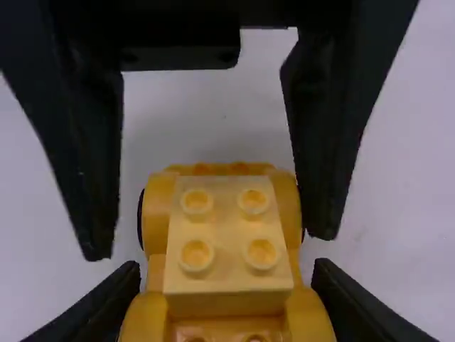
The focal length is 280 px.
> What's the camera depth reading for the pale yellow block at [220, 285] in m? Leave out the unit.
0.070
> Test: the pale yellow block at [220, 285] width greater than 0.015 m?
yes
